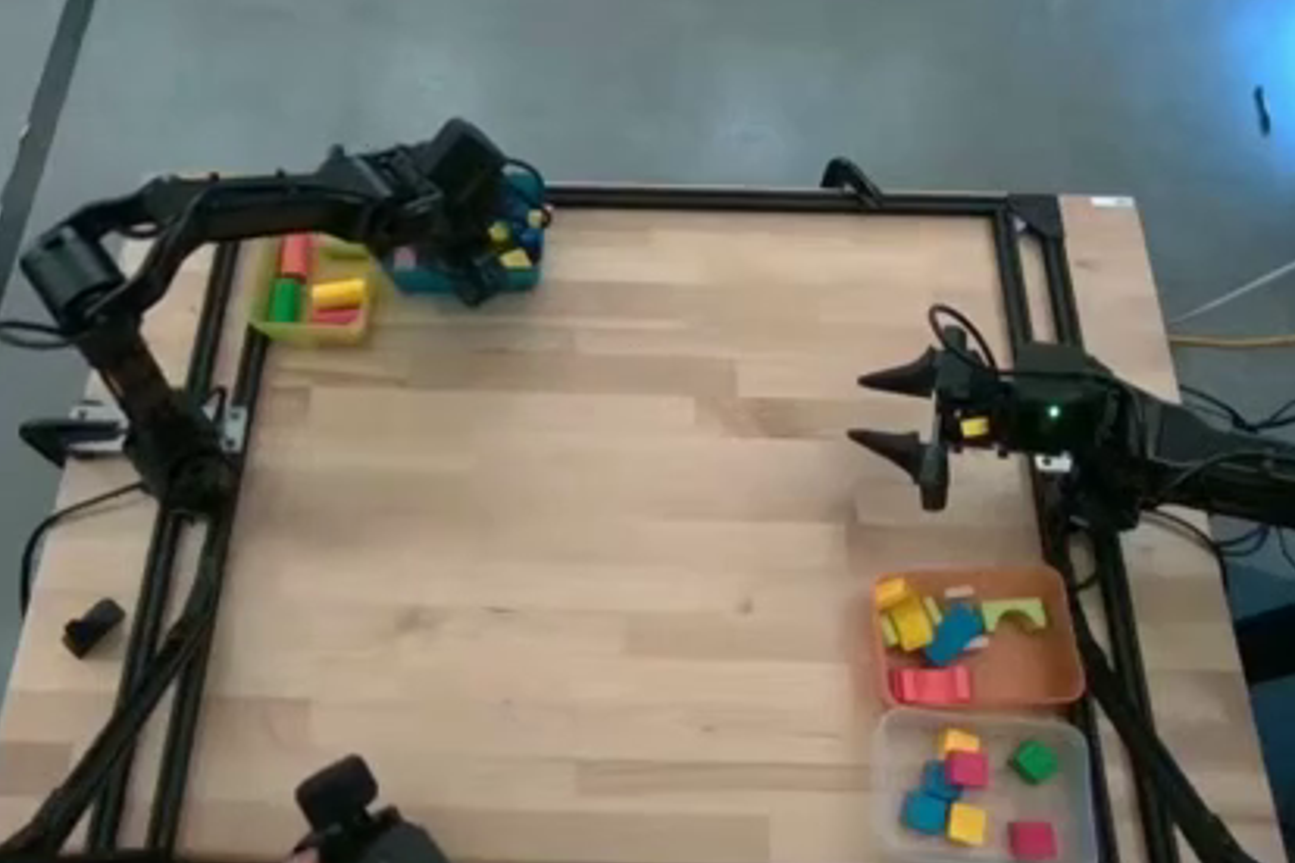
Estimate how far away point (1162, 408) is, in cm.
86.2
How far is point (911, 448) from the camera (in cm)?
91.8
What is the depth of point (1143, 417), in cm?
86.1
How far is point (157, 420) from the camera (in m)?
0.876
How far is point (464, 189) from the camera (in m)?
0.926
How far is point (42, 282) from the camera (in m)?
0.699
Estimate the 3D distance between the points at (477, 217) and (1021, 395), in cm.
54.7
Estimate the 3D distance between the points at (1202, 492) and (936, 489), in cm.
24.1
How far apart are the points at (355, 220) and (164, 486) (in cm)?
33.9
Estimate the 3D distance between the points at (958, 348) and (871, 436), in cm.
11.9
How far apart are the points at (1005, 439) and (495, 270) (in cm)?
52.1
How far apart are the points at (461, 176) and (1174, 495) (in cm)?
71.3
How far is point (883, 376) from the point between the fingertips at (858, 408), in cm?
4.0
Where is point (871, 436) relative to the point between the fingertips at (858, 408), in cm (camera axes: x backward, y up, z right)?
3.3, -2.5, 0.4
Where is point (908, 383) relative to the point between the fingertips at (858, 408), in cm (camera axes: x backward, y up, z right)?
0.1, 2.5, 4.9
